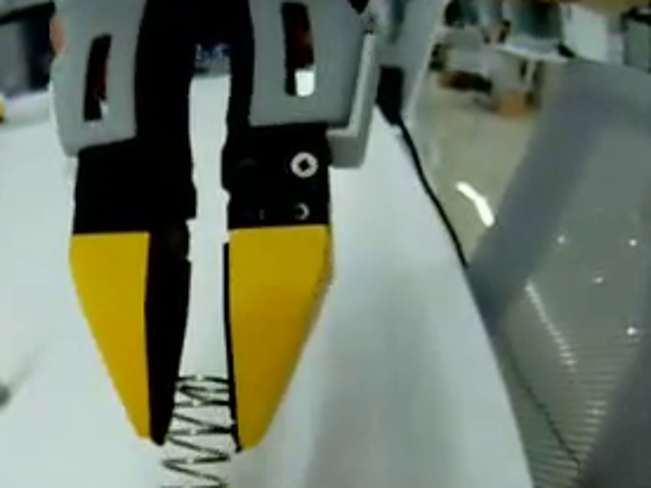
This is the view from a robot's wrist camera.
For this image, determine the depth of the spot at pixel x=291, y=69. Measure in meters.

Seen from the camera, the spot at pixel x=291, y=69 lies at a depth of 0.106 meters.

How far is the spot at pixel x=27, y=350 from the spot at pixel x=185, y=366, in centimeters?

The segment joining the spot at pixel x=27, y=350 and the spot at pixel x=185, y=366 has a length of 9.8 centimeters.

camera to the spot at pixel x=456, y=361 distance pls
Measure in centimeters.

In this image, the depth of the spot at pixel x=456, y=361 is roughly 25.4 centimeters.

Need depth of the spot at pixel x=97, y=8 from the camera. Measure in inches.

The z-distance from the camera to the spot at pixel x=97, y=8 is 4.4 inches.

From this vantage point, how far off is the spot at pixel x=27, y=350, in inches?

Measured from the camera, the spot at pixel x=27, y=350 is 9.6 inches away.

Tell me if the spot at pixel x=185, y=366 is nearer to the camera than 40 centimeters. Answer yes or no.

Yes.

